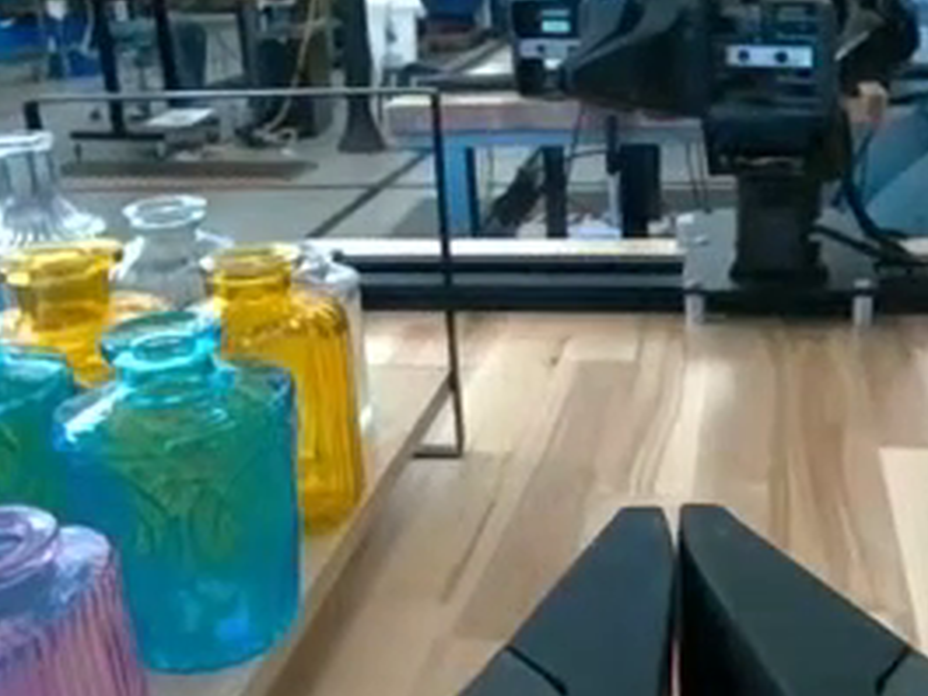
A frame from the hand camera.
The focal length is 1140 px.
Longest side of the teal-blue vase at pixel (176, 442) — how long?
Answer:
0.103 m
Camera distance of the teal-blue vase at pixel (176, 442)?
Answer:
0.303 m
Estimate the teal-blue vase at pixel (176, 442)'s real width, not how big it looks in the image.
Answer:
0.062 m
